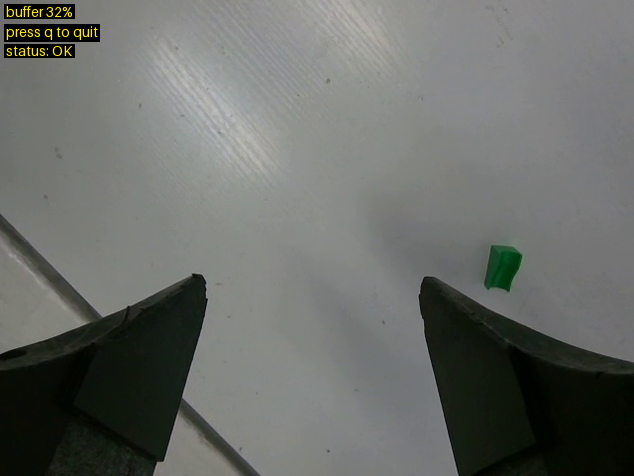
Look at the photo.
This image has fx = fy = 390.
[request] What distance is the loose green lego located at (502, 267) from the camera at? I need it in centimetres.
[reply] 27.0 cm
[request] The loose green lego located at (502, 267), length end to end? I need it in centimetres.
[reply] 3.1 cm
